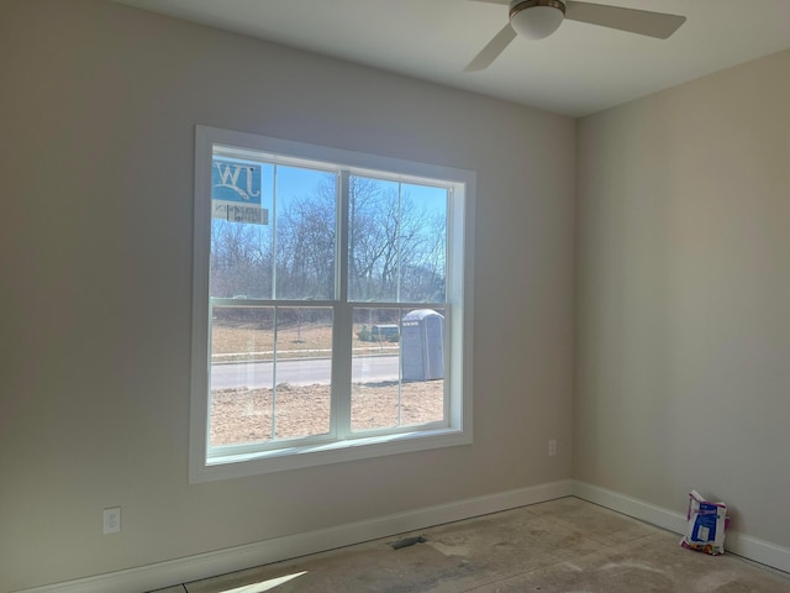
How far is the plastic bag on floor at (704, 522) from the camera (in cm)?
309.6
